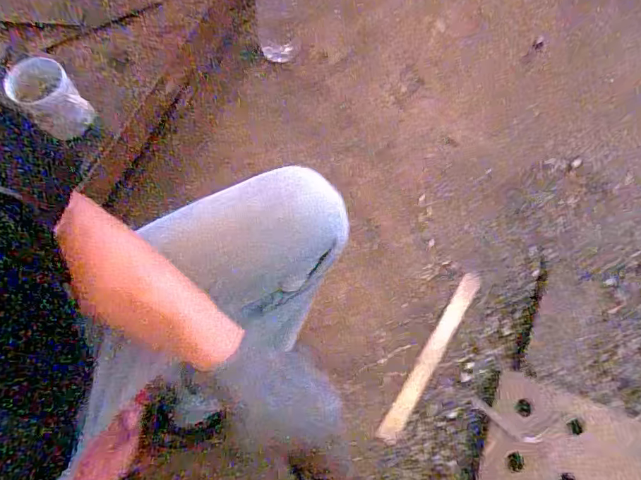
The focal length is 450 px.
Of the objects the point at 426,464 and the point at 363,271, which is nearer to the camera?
the point at 426,464

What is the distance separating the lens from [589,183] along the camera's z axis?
0.894m

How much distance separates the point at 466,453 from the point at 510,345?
192 millimetres

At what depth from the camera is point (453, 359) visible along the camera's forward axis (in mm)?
748

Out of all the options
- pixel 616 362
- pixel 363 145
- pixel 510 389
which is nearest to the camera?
pixel 510 389

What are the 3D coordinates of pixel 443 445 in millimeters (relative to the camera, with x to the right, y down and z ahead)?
(189, 315, 686)

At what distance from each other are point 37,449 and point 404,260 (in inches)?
23.57

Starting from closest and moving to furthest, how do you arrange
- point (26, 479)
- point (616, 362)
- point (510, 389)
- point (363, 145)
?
point (26, 479)
point (510, 389)
point (616, 362)
point (363, 145)

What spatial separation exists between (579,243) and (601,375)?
0.788 feet

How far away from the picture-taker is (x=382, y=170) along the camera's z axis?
35.01 inches

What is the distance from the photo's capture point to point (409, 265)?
81.4 cm

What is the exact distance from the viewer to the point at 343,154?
90.8cm

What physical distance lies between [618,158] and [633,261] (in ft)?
0.759

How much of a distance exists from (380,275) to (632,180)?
1.838ft

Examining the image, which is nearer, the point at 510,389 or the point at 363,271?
the point at 510,389

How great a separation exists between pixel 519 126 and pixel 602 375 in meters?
0.494

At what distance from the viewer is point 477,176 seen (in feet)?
2.892

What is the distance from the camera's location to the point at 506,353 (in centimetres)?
74.6

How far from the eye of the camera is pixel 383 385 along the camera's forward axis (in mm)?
739

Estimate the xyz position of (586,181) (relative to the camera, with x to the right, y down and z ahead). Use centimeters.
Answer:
(53.1, -11.6, 89.4)

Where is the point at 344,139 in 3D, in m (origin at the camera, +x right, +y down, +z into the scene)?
(0.050, -0.206, 0.917)

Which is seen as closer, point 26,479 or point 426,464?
point 26,479

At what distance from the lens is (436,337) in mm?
761
